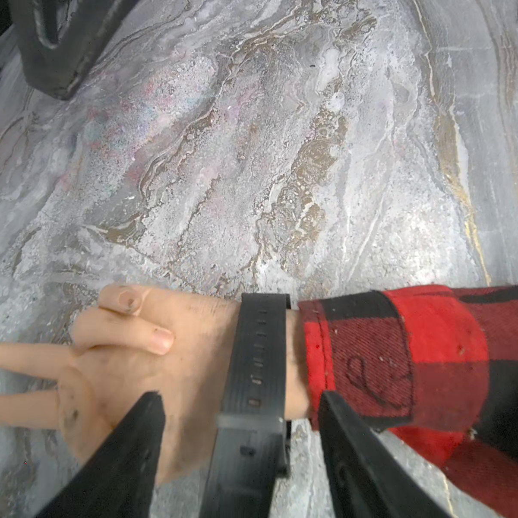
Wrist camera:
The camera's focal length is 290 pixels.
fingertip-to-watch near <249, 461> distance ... 13 millimetres
